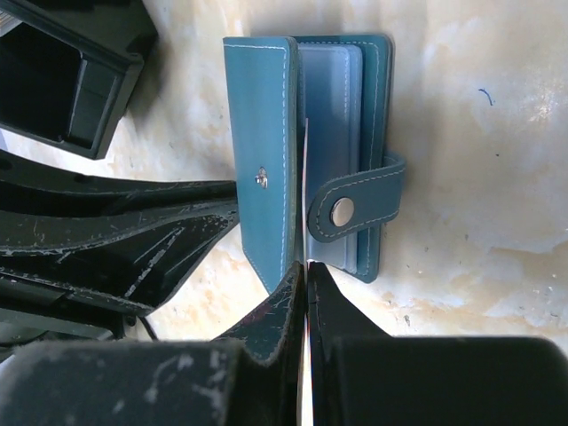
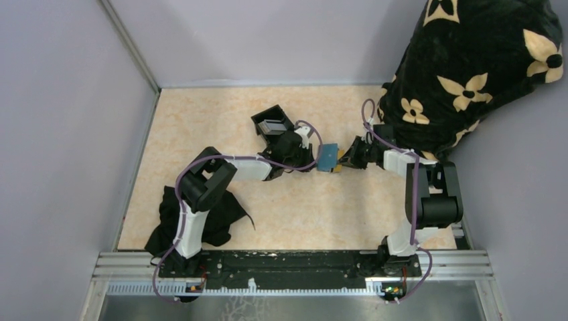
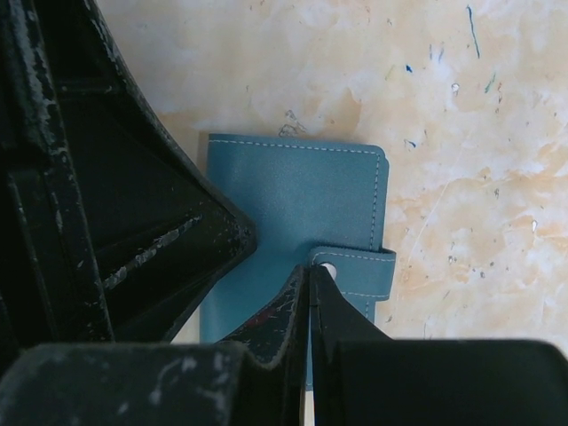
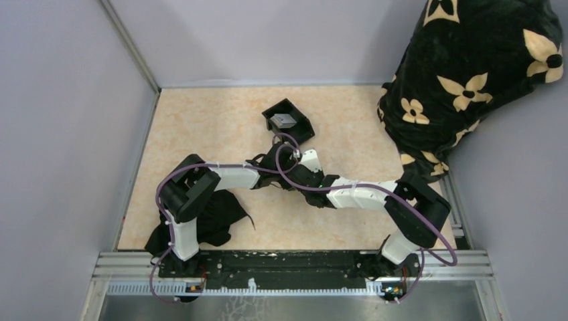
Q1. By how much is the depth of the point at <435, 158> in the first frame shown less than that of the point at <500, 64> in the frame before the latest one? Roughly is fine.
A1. 2 in

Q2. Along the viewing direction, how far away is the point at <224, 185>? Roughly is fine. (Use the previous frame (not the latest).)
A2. 6 in

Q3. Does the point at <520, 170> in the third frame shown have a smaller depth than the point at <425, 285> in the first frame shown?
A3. no

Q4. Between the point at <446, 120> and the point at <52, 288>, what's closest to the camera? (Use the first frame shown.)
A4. the point at <446, 120>

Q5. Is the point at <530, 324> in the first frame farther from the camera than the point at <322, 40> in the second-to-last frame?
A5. no

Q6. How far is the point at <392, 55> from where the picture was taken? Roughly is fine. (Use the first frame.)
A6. 5 in

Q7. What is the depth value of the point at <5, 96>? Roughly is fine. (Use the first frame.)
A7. 11 in

